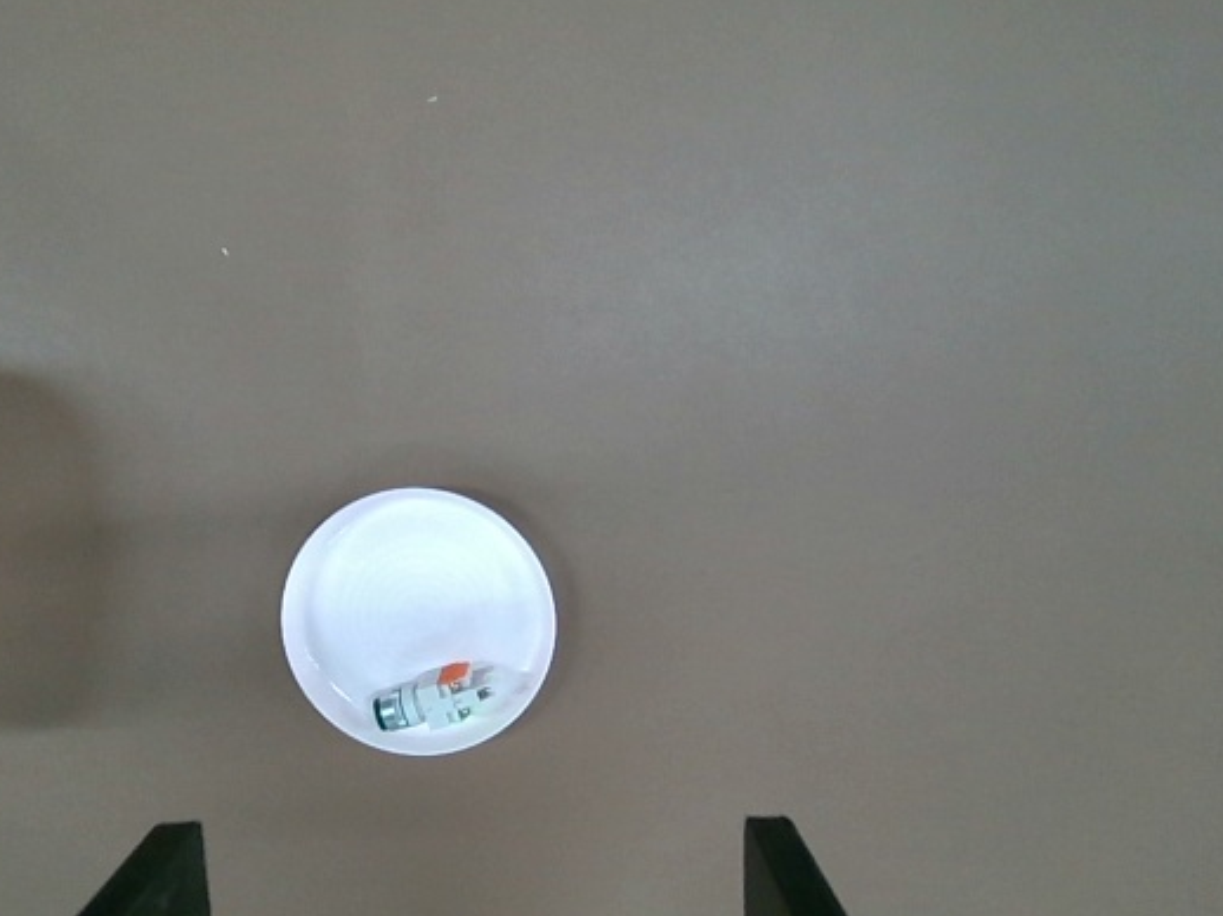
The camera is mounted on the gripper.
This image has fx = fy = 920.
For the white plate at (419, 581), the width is 18.3 cm.
